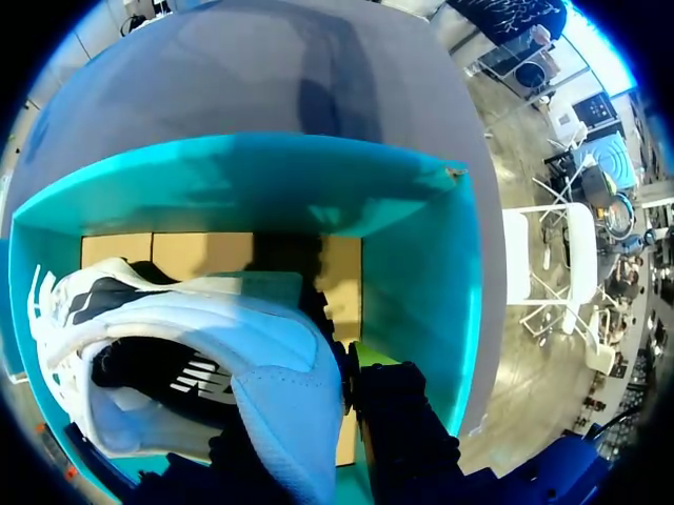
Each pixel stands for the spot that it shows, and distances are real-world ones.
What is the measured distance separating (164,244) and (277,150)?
184 millimetres

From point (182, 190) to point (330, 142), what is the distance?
0.251 ft

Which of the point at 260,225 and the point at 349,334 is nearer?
the point at 260,225

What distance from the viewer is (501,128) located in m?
1.416

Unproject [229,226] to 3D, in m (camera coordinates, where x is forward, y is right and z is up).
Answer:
(0.167, -0.087, 0.025)

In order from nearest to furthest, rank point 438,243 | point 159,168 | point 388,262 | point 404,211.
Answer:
1. point 159,168
2. point 438,243
3. point 404,211
4. point 388,262

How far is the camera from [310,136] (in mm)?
67

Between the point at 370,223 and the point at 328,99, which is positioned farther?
the point at 328,99

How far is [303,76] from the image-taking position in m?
0.216

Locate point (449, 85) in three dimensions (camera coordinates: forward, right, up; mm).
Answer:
(272, 206, 311)

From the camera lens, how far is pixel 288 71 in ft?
0.697

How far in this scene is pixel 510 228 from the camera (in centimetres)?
74.4

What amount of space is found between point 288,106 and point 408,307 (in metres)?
0.241

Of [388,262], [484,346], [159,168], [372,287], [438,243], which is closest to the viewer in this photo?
[159,168]

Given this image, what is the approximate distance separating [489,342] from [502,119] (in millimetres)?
2460

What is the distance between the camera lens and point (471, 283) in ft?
0.253

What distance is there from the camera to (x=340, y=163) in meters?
0.075

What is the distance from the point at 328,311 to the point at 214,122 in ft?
0.795

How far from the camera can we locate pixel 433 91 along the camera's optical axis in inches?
10.22

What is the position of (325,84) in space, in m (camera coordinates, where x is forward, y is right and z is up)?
(0.221, -0.012, 0.221)

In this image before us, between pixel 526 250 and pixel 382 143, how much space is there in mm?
985

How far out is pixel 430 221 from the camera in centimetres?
10.3

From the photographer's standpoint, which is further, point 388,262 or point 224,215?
point 388,262
